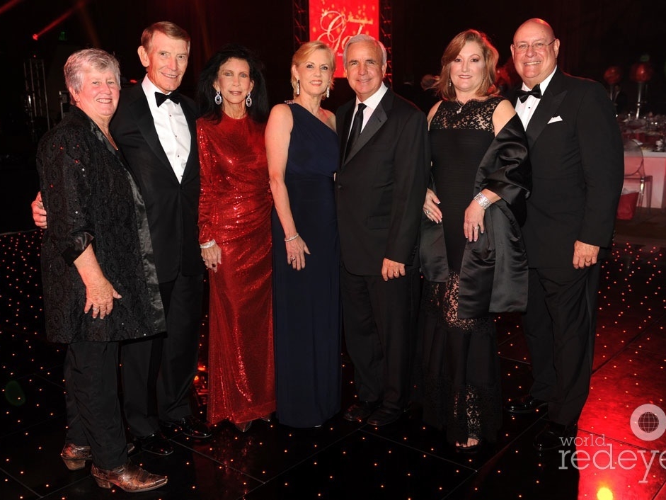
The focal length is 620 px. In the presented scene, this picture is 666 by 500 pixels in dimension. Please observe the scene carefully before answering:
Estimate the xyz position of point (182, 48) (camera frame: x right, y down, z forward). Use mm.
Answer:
(-635, -852, 2590)

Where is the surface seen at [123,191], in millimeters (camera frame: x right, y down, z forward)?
(-779, -217, 2270)

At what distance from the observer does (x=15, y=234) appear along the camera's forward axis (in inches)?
294

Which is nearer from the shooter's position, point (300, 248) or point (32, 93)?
point (300, 248)

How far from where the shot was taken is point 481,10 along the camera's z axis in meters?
12.7

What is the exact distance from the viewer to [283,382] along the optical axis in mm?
2904

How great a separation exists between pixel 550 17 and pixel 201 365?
11.3m

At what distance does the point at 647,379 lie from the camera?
3379 millimetres

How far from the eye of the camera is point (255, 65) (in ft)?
8.98

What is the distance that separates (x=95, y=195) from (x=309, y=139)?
3.18 ft

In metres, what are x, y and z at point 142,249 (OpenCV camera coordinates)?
(-0.74, 0.00, 2.38)

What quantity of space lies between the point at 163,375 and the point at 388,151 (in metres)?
1.46

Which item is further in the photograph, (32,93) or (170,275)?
(32,93)

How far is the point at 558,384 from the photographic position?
2760 millimetres

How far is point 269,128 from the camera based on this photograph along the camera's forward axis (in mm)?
2660

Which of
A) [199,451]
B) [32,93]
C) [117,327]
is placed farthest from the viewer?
[32,93]

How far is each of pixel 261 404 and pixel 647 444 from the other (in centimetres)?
174

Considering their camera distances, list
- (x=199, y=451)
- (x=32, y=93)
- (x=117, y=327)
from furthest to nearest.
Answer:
1. (x=32, y=93)
2. (x=199, y=451)
3. (x=117, y=327)

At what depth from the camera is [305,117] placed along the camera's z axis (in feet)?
8.89

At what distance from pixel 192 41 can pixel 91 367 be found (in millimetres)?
9061

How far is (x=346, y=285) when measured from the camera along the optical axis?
2918 mm

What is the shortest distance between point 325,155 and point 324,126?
133mm
